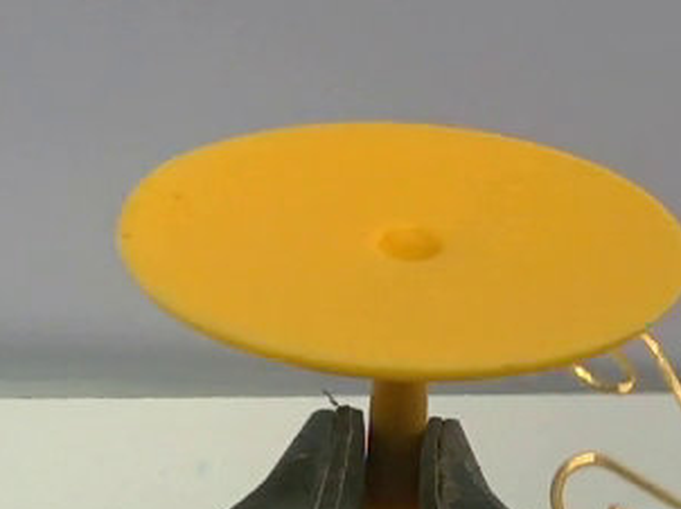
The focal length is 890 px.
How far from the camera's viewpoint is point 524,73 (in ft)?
2.179

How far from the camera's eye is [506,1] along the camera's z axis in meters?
0.621

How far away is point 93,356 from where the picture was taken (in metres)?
0.729

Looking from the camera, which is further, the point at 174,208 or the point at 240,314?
the point at 174,208

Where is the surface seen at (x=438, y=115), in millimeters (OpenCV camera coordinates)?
(75, -103, 669)

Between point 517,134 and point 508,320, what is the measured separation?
2.038 ft

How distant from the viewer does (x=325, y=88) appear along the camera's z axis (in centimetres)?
63.1

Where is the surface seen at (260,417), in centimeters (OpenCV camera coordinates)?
(-6.6, 13.7, 74.2)

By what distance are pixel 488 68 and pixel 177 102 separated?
223mm

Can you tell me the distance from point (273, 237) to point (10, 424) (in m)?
0.612

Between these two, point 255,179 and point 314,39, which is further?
point 314,39

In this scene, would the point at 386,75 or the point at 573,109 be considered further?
the point at 573,109

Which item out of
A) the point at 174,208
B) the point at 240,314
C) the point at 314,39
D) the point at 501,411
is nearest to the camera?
the point at 240,314

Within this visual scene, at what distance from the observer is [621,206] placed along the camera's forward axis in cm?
12.6

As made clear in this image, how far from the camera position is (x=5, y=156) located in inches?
23.76

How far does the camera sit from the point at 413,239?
117 mm

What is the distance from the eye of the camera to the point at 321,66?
618 millimetres

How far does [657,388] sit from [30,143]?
691 mm

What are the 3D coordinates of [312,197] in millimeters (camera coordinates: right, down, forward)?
(-4, -8, 126)

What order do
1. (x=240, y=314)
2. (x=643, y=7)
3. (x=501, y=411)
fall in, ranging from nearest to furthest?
(x=240, y=314)
(x=643, y=7)
(x=501, y=411)

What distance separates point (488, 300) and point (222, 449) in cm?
62.8

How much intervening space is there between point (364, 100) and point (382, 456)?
1.771 ft

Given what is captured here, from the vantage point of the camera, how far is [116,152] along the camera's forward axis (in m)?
0.622
